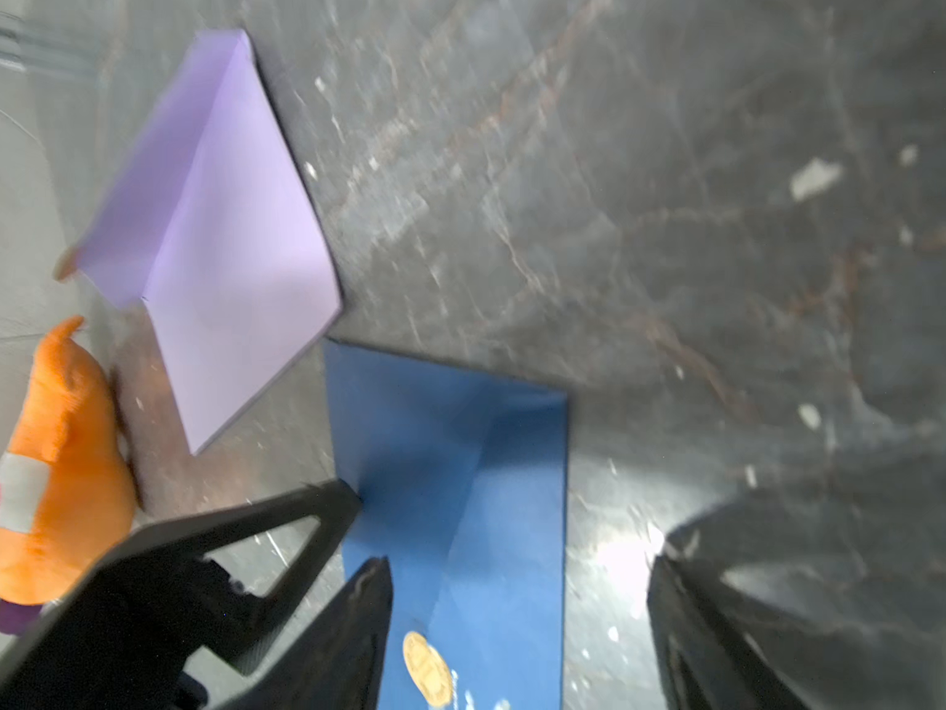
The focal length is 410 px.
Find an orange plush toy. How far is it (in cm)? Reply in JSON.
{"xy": [61, 498], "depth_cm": 33.6}
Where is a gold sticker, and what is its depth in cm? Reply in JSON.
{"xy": [426, 665], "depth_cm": 15.7}
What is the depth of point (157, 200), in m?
0.206
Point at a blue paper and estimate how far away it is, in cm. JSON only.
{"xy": [451, 441], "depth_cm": 13.0}
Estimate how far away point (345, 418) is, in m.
0.163
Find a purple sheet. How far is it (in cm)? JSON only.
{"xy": [204, 241], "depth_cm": 21.2}
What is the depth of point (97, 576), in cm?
12.7
